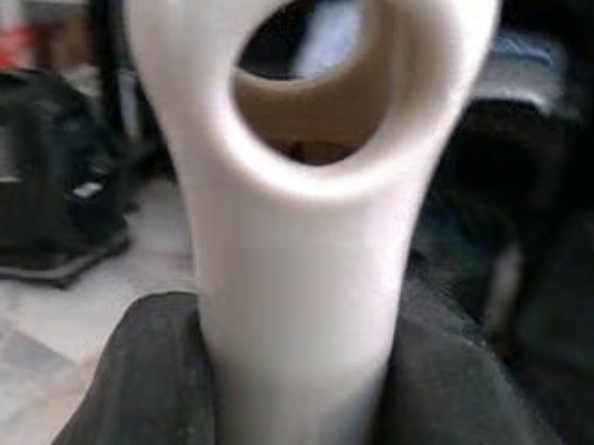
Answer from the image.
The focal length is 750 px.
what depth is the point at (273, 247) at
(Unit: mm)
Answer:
66 mm.
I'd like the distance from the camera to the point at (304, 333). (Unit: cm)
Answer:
7.1 cm.
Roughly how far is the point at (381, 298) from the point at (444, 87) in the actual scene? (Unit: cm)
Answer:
2.1 cm.
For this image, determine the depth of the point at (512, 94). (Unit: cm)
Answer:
115.0 cm.
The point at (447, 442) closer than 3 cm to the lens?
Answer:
Nope.
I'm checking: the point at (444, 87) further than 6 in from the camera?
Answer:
Nope.
